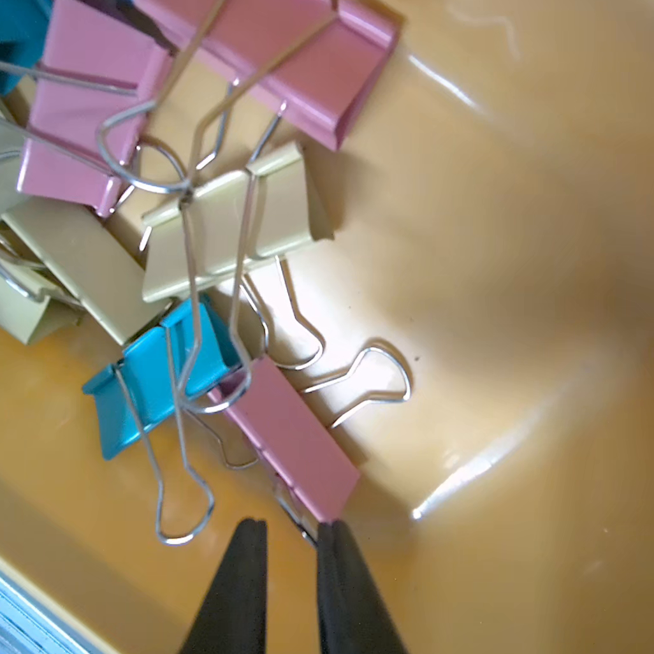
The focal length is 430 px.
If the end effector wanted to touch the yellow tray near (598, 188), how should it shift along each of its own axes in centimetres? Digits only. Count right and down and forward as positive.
7.0, -6.7, 3.3

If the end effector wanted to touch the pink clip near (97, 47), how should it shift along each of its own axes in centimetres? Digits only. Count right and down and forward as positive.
-4.7, -9.4, 6.1

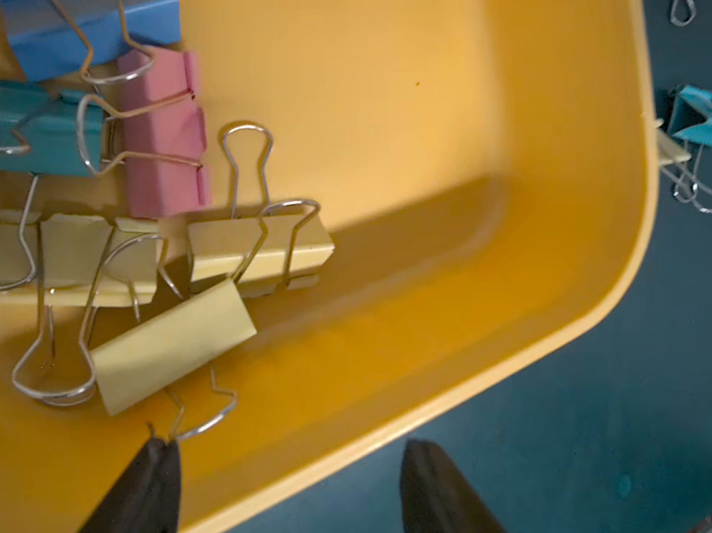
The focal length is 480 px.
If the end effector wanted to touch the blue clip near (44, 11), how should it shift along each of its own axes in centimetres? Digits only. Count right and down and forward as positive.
-7.4, -6.9, 8.9

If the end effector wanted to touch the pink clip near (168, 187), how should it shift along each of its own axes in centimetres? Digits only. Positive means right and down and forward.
-4.0, -2.1, 7.7

